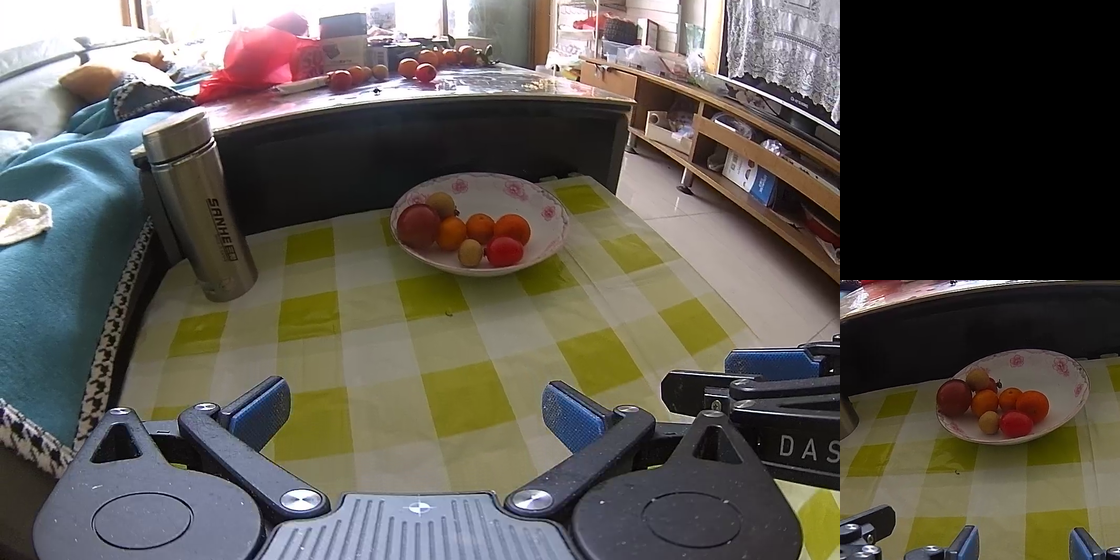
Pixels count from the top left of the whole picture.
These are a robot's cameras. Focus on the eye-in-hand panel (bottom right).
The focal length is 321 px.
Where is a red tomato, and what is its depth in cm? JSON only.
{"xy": [1016, 422], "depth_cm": 33.4}
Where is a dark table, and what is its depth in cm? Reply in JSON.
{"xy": [1063, 285], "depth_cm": 36.5}
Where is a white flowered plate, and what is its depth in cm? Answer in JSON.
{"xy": [1063, 371], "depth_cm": 40.2}
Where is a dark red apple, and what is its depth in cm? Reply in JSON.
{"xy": [954, 396], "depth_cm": 35.5}
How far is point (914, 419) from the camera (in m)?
0.418
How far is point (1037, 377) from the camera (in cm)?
41.9
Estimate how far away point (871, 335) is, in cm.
40.7
